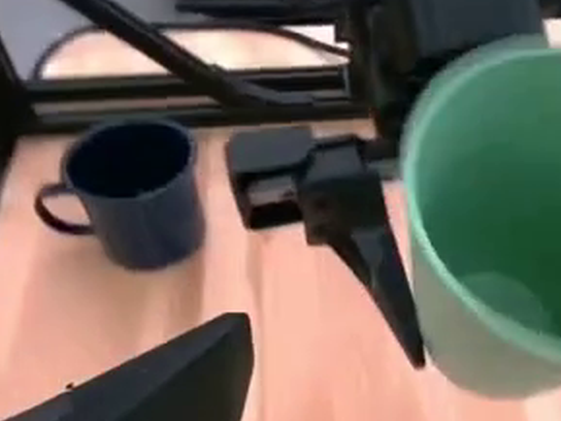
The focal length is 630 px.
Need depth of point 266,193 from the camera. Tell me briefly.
I'd estimate 25.4 cm.
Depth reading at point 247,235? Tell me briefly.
57.3 cm or so.
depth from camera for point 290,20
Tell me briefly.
80.7 cm or so.
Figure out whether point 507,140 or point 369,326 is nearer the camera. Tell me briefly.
Point 507,140 is closer to the camera.
